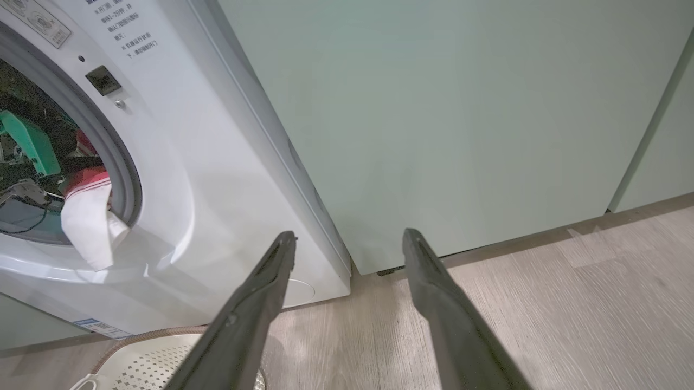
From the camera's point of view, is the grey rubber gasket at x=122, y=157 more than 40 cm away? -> no
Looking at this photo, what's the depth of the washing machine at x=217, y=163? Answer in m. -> about 0.278 m
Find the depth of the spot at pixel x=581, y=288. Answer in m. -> about 0.427 m
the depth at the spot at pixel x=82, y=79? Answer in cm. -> about 22.7 cm
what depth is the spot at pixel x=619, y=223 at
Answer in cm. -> about 48.1 cm
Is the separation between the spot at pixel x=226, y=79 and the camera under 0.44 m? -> yes
